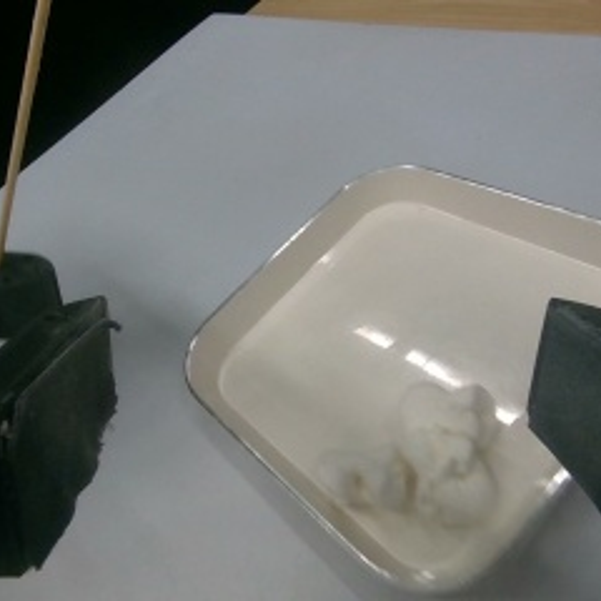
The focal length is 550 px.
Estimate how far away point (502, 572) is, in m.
0.162
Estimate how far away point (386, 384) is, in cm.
21.4
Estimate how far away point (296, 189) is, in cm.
31.6
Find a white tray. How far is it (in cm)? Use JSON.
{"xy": [394, 301], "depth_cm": 23.8}
